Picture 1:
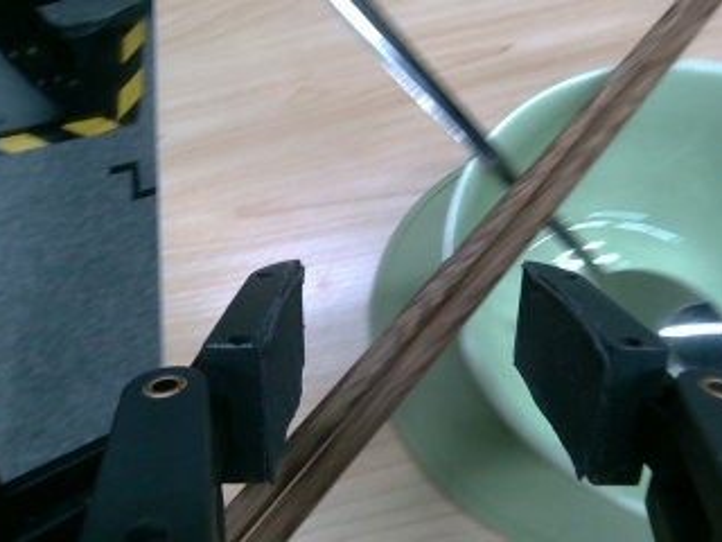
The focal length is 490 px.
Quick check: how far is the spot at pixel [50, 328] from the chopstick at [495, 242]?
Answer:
The distance is about 1038 millimeters.
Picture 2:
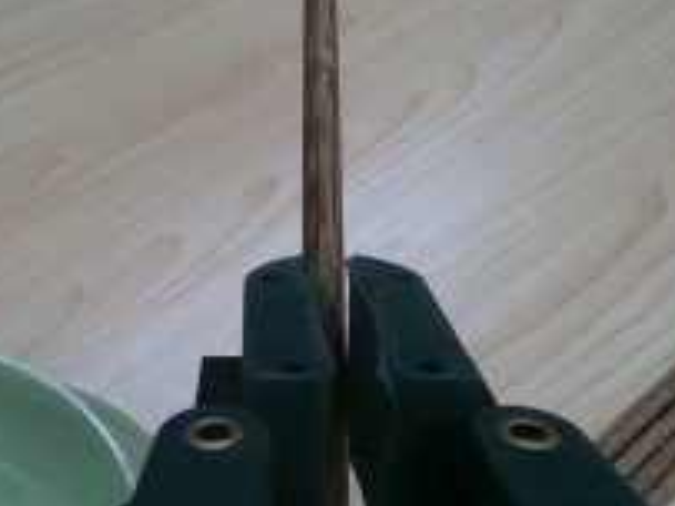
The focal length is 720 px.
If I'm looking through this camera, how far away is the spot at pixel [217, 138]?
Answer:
It's 310 millimeters away.
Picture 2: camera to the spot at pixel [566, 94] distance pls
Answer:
It's roughly 349 millimeters from the lens.
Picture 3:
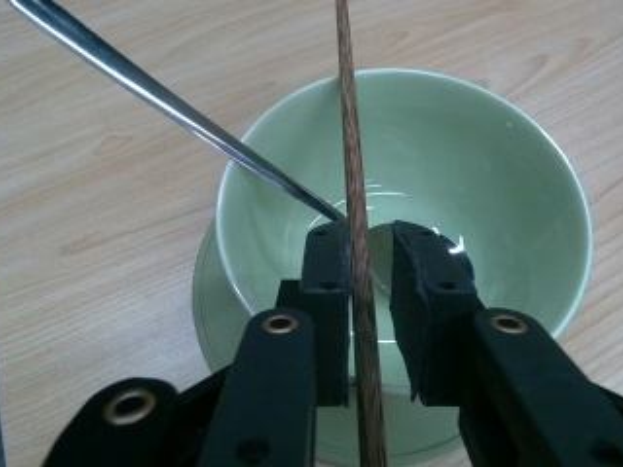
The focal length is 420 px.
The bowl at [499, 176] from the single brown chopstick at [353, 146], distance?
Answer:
It's about 71 millimeters.
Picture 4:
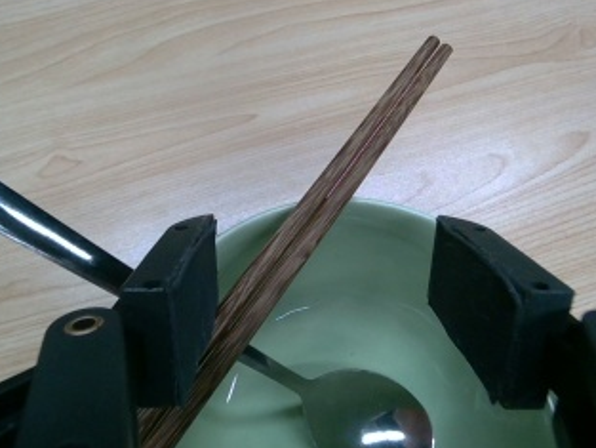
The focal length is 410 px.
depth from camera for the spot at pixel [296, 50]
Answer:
The camera is 235 millimeters from the spot at pixel [296, 50].
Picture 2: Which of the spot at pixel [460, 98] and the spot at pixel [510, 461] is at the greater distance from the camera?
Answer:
The more distant is the spot at pixel [460, 98].
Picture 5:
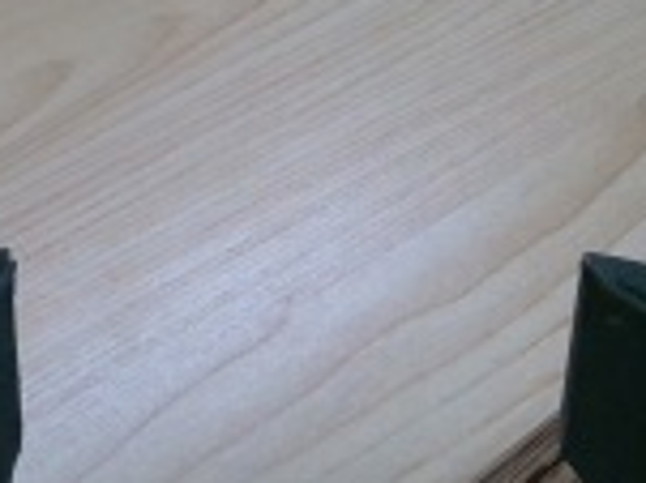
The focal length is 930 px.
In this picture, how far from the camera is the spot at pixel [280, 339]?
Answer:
About 208 millimeters from the camera.
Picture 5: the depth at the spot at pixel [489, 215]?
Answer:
The depth is 242 millimeters.
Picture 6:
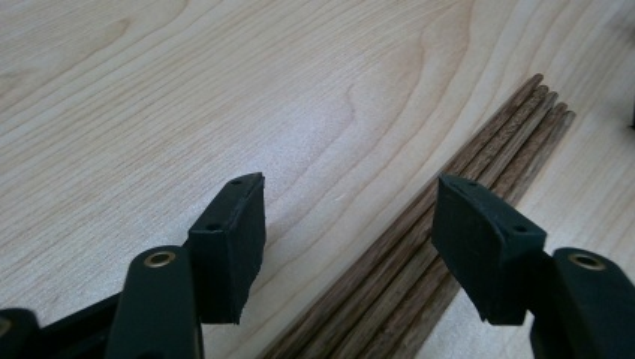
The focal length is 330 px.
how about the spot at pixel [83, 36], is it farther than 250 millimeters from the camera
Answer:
No.
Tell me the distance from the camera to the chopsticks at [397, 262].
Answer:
Close to 109 millimeters.
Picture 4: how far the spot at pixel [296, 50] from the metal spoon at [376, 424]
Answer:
That's roughly 194 millimeters.
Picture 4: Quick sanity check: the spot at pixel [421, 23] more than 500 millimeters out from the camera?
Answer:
No.
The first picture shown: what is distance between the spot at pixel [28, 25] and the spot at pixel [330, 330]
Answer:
1212 millimeters
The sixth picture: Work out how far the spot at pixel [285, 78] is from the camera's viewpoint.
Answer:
It's about 143 millimeters away.
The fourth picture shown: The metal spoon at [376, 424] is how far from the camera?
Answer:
Roughly 132 millimeters from the viewpoint.
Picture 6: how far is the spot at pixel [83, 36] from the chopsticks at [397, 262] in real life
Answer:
Looks like 163 millimeters.
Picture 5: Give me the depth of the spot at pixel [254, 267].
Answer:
Somewhere near 217 millimeters.
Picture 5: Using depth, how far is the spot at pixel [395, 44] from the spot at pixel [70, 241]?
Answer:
Best guess: 115 millimeters.
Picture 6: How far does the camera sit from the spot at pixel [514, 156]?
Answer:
About 134 millimeters from the camera.
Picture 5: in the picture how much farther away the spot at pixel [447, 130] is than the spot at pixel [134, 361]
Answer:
by 60 millimeters
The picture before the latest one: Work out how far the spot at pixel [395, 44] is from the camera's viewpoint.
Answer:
The depth is 272 millimeters.
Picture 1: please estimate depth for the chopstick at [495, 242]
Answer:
The camera is 99 millimeters from the chopstick at [495, 242].
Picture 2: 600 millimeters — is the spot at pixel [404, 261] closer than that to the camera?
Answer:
Yes.
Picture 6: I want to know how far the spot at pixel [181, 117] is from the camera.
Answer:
Somewhere near 130 millimeters.
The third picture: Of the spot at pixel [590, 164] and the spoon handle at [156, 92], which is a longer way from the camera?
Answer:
The spot at pixel [590, 164], I'd say.
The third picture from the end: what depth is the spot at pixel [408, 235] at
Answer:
About 129 millimeters.
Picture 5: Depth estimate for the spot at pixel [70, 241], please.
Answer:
That's 210 millimeters.
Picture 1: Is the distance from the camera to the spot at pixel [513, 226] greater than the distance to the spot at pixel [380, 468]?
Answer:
No.
